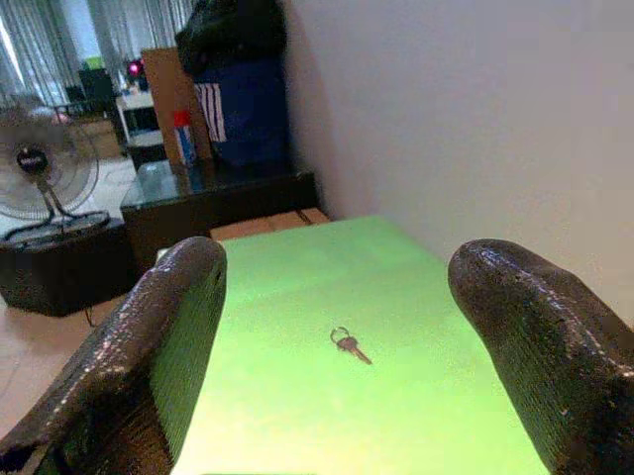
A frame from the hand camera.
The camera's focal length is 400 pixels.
the spot at (567, 377) depth from viewpoint: 6.4 cm
range to the spot at (602, 116): 34.4 cm
sensor-to-spot at (317, 425) distance: 37.0 cm
direct distance the spot at (405, 304)–the spot at (602, 116): 29.8 cm
the spot at (604, 164) camera depth: 35.0 cm
